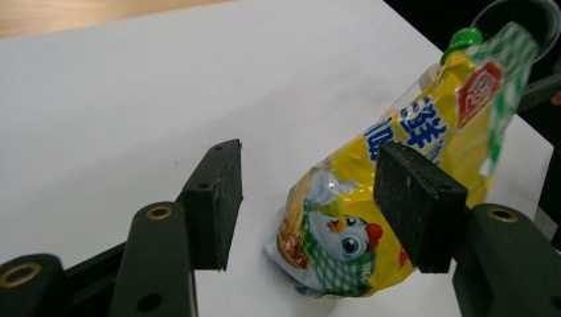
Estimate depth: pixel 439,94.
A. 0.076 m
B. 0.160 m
B
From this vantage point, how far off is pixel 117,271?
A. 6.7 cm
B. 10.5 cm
A
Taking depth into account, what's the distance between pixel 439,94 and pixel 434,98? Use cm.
0.3 cm
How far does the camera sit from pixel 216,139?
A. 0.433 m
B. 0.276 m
B
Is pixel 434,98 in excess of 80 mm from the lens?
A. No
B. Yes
B
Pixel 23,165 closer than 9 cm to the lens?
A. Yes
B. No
B
